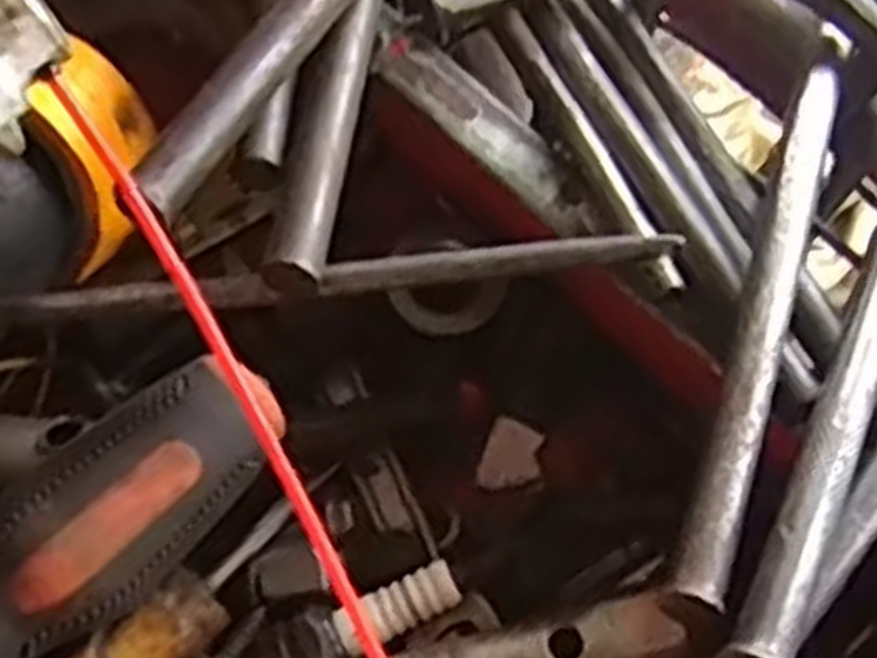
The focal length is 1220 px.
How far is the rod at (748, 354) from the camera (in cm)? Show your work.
Opposite edges: (839, 32), (691, 608)
Actual size ~ 10.6 cm
Size in pixels = sqrt((839 - 691)**2 + (608 - 32)**2) = 595 px
Distance = focal length * actual size / size in pixels = 1220 * 10.6 / 595 = 21.7 cm
